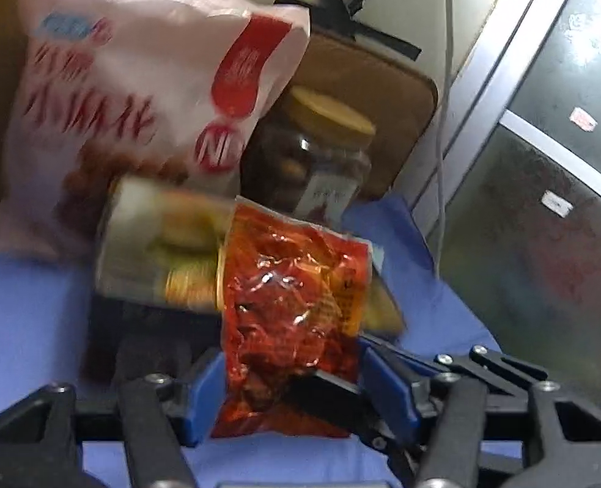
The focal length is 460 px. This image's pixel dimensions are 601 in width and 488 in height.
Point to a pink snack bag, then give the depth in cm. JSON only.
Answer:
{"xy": [145, 107], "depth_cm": 30.0}

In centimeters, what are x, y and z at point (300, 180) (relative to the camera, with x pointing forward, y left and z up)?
(40.6, 0.0, 5.7)

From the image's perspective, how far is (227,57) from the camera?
0.334 meters

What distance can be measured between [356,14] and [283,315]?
40.1 cm

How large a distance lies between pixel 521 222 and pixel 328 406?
512mm

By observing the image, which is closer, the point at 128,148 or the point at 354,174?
the point at 128,148

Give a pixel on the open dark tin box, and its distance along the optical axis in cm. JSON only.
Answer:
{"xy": [158, 247], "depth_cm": 26.5}

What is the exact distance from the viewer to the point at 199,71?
1.058 ft

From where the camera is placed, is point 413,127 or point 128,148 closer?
point 128,148

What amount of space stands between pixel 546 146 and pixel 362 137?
302mm

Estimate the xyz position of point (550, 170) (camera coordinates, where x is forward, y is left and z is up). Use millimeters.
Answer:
(536, -332, 99)

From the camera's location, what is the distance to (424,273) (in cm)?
57.1

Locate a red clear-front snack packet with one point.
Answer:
[293, 313]

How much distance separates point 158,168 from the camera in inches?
12.77

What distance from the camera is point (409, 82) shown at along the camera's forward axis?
21.22 inches

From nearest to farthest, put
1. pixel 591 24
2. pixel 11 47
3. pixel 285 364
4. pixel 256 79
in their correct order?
pixel 285 364, pixel 11 47, pixel 256 79, pixel 591 24

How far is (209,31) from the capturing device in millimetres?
309

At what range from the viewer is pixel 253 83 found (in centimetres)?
35.8

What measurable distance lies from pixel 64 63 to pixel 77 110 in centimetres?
3.6

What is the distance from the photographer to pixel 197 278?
10.09 inches
